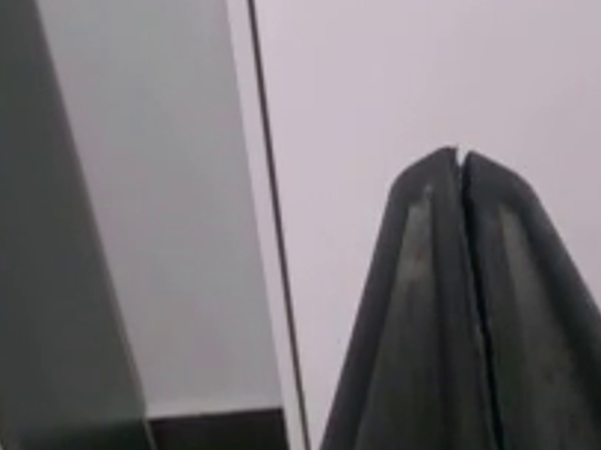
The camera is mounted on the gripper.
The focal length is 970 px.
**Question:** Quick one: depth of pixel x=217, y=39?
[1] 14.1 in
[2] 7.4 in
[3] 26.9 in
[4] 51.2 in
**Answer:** 3

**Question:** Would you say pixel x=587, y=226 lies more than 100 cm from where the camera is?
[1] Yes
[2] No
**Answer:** 2

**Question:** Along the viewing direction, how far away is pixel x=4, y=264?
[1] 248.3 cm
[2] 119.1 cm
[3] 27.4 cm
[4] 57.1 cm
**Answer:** 4

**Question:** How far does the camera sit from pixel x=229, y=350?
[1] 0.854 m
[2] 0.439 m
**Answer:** 1

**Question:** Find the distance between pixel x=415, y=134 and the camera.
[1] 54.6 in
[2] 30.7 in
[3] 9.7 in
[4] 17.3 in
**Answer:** 4

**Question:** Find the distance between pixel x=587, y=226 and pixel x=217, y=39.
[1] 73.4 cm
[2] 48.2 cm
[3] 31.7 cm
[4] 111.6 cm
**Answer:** 3

